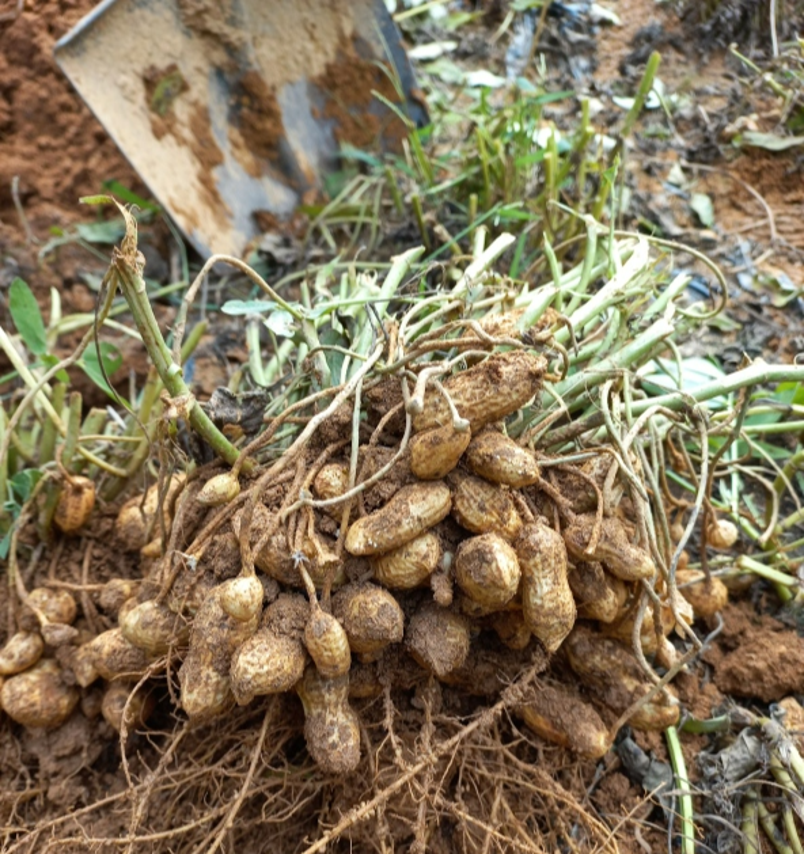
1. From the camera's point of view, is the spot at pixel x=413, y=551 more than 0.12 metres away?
yes
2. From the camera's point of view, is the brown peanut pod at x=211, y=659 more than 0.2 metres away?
yes
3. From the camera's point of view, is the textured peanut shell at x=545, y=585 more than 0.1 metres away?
yes
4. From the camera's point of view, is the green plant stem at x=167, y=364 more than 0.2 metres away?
yes
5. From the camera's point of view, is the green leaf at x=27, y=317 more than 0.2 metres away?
yes
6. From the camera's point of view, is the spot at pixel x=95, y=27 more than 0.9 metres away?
no
